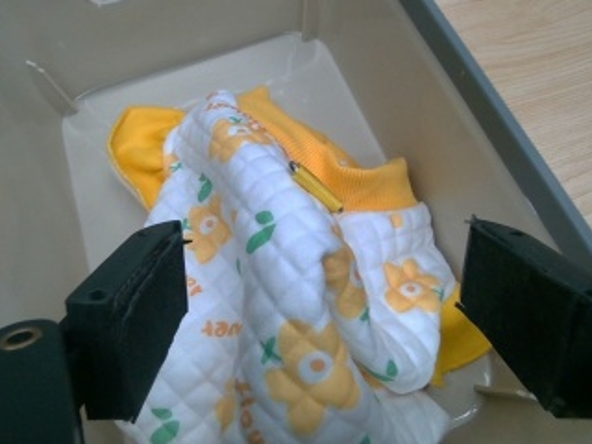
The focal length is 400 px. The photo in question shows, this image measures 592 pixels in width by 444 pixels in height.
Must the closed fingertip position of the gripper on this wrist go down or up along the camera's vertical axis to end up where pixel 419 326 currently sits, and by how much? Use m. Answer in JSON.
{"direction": "down", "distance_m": 0.034}

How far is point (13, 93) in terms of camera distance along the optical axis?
0.638 ft

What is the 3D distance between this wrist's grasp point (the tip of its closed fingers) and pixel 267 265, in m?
0.016

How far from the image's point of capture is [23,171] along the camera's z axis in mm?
179

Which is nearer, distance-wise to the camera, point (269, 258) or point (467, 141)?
point (269, 258)

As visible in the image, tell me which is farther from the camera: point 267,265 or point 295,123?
point 295,123

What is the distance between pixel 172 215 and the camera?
183 millimetres

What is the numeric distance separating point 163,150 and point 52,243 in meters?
0.070

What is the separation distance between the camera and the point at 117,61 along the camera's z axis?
23.4cm

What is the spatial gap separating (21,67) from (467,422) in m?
0.280

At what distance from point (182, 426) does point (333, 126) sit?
176 millimetres

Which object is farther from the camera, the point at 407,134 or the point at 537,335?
the point at 407,134

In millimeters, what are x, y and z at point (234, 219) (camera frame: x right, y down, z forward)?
(-23, -1, 147)

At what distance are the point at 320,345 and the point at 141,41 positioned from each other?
0.208m

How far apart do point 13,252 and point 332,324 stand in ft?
0.418

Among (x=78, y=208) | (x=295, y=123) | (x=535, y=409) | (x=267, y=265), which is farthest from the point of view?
(x=78, y=208)

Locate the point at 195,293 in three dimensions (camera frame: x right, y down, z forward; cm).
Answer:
(-4.0, 2.8, 16.0)

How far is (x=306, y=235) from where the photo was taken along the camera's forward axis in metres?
0.115

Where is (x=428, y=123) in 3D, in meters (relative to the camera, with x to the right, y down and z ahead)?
(0.059, -0.044, 0.180)

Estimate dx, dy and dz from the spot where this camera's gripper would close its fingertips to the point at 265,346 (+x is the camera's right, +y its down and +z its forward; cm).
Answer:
(-1.4, 2.7, -0.4)

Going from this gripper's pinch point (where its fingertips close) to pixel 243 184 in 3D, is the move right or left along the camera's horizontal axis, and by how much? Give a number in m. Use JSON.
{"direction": "left", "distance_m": 0.025}

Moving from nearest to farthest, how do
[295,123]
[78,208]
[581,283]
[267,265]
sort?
[581,283]
[267,265]
[295,123]
[78,208]

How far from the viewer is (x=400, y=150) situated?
0.211m

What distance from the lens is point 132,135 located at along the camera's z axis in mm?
212

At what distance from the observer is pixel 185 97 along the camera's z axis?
0.247 meters

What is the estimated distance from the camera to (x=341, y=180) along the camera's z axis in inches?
6.97

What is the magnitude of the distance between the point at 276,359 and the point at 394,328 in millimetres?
64
